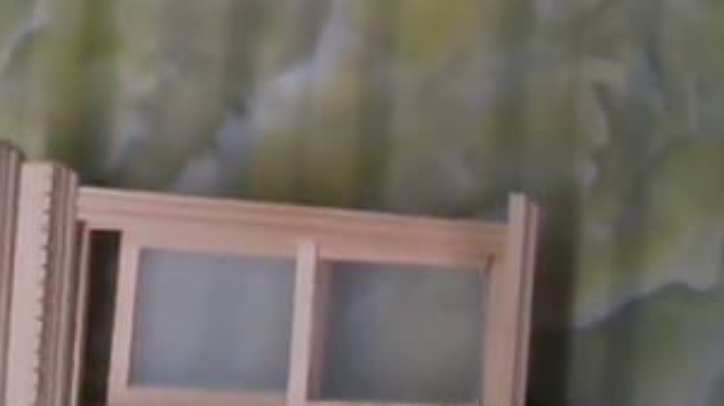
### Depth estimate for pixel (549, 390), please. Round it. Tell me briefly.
Roughly 0.33 meters.

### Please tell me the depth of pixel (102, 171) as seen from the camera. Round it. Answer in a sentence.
It's 0.31 meters away.

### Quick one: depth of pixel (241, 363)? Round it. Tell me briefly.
0.31 meters, roughly.

